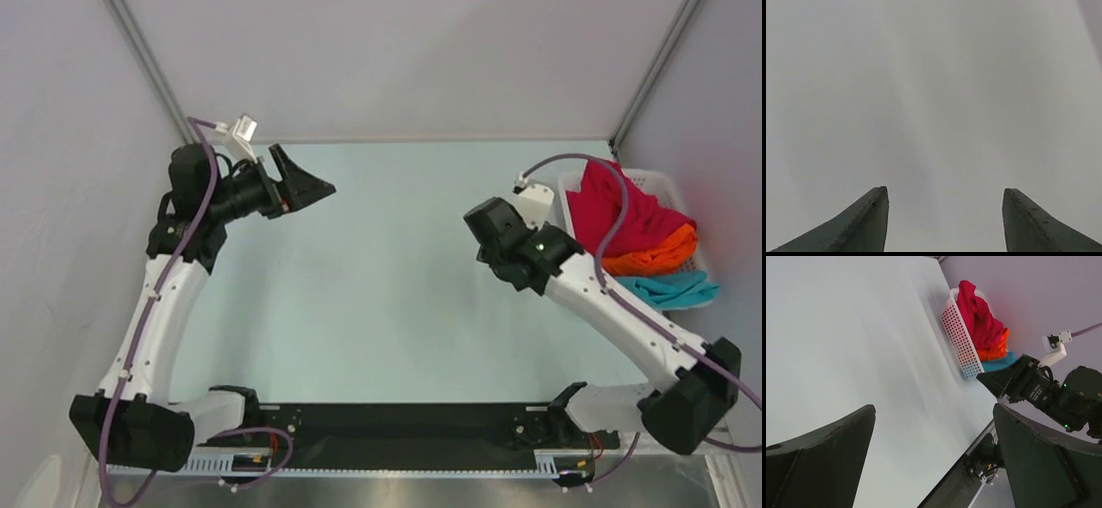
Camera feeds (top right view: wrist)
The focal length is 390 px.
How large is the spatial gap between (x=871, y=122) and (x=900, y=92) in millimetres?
37

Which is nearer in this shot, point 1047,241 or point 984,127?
point 1047,241

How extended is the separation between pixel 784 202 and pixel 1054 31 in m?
0.282

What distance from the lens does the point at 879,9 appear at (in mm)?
347

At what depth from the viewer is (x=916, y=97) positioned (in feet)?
1.117

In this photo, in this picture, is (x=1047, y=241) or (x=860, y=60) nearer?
(x=1047, y=241)

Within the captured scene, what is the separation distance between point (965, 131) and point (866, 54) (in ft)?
0.361

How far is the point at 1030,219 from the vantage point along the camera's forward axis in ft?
0.348

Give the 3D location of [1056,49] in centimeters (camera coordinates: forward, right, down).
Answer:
(33.2, 10.5, -6.5)

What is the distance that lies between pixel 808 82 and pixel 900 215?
14.3 cm

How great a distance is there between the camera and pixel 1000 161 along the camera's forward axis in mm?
331

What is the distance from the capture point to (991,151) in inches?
13.09

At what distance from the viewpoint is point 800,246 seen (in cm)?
8.9

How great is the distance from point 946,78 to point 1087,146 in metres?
0.135

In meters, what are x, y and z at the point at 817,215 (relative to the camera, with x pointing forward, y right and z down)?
(0.343, -0.104, 0.080)

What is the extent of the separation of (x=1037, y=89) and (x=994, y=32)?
0.201ft

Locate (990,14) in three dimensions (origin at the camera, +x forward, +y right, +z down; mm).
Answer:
(339, 49, -96)

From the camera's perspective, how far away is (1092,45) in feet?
1.081

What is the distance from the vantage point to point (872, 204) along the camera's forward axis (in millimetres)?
123

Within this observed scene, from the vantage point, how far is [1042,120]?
33.0cm
